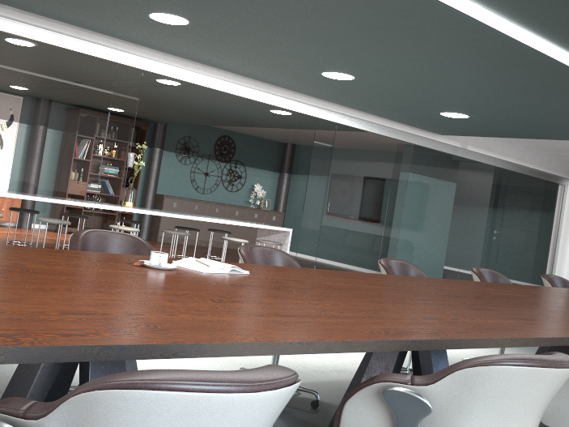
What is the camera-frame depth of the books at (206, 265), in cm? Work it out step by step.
Edge pixels: (176, 260), (248, 274)
True size across the view: about 29.6 cm
Size in the image = sqrt((248 - 176)^2 + (274 - 260)^2) = 73 px
Focal length: about 720 px
Depth = focal length * true size / size in the image = 720 * 29.6 / 73 = 291.9 cm
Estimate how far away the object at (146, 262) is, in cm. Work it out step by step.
Edge pixels: (128, 260), (161, 265)
True size across the view: about 12.2 cm
Size in the image = sqrt((161 - 128)^2 + (265 - 260)^2) = 33 px
Depth = focal length * true size / size in the image = 720 * 12.2 / 33 = 266.2 cm
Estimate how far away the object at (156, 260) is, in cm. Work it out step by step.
Edge pixels: (140, 260), (176, 267)
True size across the view: about 13.6 cm
Size in the image = sqrt((176 - 140)^2 + (267 - 260)^2) = 37 px
Depth = focal length * true size / size in the image = 720 * 13.6 / 37 = 264.6 cm
